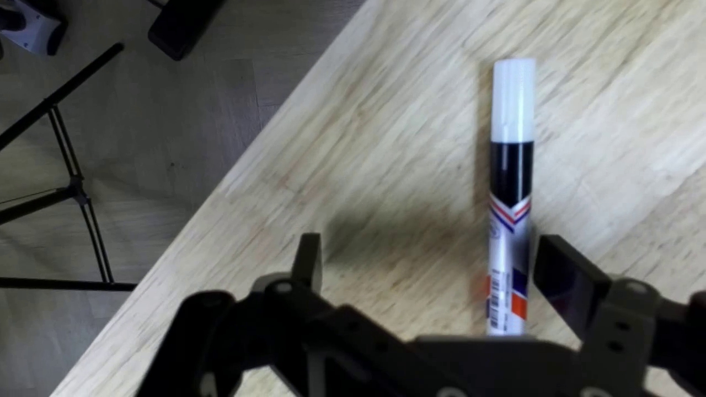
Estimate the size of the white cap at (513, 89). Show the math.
Physical size ≈ 2.8 cm
Edges: (512, 142), (514, 59)
Size in the image = √((514 - 512)² + (142 - 59)²) = 83 px
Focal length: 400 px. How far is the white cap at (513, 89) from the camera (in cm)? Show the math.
Distance from the camera = focal length · physical size / size in the image = 400 · 2.8 / 83 = 13.5 cm
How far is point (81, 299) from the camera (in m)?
0.94
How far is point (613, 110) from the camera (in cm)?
15.3
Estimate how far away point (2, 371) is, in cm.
100.3
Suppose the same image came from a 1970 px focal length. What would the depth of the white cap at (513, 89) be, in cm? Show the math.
Distance from the camera = focal length · physical size / size in the image = 1970 · 2.8 / 83 = 66.5 cm
